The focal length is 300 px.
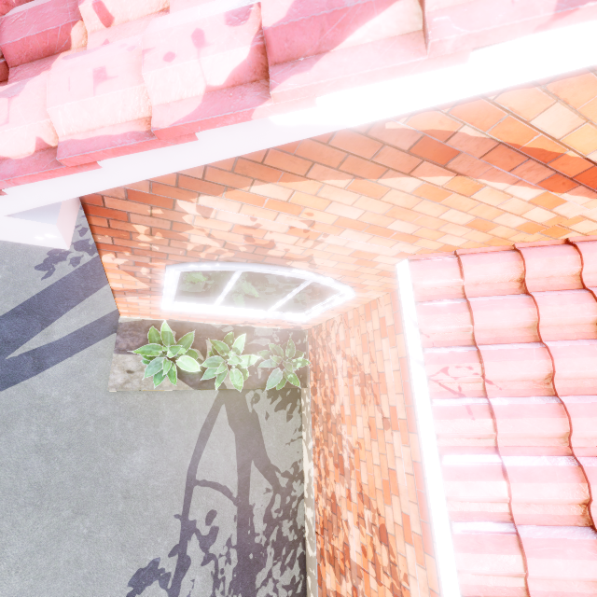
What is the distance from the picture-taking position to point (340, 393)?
4176 mm

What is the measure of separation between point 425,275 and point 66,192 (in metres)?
2.32

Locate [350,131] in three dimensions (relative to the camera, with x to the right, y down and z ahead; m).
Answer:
(0.23, -0.75, 1.34)

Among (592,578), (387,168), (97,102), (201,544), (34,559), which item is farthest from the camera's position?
(201,544)

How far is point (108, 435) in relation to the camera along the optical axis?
3.96 metres

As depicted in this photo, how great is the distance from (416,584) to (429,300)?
8.66 ft

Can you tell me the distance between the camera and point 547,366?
2059 millimetres

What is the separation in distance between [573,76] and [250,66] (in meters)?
1.22

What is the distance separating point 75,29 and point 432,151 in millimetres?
1671

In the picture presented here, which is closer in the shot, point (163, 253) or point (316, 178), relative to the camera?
point (316, 178)

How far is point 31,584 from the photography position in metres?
3.29

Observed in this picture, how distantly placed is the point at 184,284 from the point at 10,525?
337 cm

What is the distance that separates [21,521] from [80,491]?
0.57m

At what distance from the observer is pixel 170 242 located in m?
2.23

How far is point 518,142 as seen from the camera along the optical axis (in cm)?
143

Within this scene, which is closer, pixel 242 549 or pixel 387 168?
pixel 387 168

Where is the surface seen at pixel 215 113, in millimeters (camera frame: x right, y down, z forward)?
(-256, -567, 914)

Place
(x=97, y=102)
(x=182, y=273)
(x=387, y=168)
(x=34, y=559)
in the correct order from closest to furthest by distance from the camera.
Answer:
(x=97, y=102)
(x=387, y=168)
(x=182, y=273)
(x=34, y=559)

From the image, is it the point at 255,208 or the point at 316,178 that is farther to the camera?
the point at 255,208

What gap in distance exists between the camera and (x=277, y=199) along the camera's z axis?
1784 millimetres

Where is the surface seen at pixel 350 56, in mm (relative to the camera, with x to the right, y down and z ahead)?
(141, -661, 815)

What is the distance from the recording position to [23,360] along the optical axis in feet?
12.5

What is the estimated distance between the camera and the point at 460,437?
6.80ft
